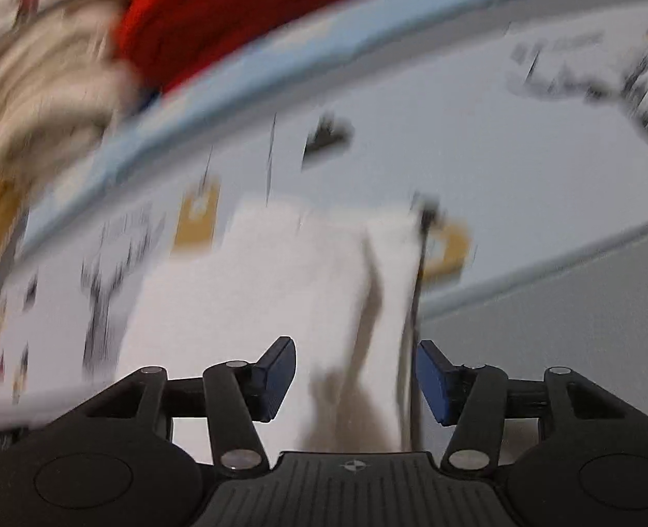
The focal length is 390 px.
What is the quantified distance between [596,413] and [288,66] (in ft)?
1.920

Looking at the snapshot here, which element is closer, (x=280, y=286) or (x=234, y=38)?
(x=280, y=286)

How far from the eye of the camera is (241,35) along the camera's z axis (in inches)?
25.28

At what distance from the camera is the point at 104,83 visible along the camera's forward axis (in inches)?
26.26

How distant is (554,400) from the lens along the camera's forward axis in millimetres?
71

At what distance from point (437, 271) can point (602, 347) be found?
4.81 inches

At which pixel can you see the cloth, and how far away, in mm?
[277, 282], 245 mm

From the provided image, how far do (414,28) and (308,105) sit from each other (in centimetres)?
20.0

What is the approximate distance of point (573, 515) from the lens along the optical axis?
0.038 meters

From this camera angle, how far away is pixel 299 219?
0.269 m

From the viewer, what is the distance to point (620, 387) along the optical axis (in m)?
0.158

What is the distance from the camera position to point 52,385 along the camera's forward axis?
1.316 feet

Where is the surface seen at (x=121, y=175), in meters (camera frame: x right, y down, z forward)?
(-0.373, -0.158, 0.628)

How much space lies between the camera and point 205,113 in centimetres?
57.1

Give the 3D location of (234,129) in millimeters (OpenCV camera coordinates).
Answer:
(-128, -187, 515)

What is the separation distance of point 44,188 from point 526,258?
1.093 m

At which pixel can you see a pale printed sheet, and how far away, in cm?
[463, 148], 30.7 cm

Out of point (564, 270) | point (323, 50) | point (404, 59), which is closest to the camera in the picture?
point (564, 270)

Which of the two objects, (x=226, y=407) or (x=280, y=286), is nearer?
(x=226, y=407)
